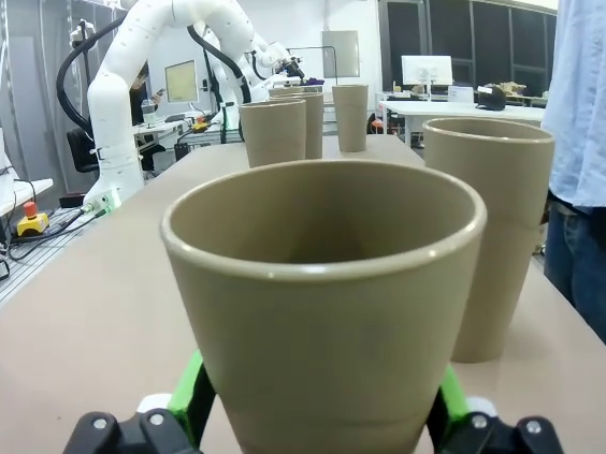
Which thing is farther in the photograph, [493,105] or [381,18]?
[381,18]

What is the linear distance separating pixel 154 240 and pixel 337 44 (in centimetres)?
563.7

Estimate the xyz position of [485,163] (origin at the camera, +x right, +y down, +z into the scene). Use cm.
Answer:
(9.8, -3.4, 19.1)

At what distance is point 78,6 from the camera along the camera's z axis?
3.667m

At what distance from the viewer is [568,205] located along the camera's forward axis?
0.523 metres

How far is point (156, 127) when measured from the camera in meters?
2.457

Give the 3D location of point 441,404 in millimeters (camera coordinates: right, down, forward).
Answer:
(39, 49, 94)

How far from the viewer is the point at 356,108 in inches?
34.17

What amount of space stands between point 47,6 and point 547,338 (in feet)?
15.967

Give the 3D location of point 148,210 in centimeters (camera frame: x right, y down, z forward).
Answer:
(-25.9, -2.8, 61.2)

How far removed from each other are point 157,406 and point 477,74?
684.1cm

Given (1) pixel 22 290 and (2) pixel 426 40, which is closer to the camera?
(1) pixel 22 290

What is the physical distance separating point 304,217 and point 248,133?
1.232ft

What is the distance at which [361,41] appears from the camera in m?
5.389

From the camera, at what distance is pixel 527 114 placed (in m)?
1.813

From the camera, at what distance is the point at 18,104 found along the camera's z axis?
2.950 metres

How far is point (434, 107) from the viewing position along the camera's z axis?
189.2cm

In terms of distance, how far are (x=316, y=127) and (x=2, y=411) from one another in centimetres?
56.4

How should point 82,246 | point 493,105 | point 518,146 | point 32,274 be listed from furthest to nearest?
point 493,105
point 32,274
point 82,246
point 518,146

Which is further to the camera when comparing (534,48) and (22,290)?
(534,48)

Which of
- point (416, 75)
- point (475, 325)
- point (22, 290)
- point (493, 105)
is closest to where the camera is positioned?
point (475, 325)

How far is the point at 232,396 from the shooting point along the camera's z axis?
0.079 metres

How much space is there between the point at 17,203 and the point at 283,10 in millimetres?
5319
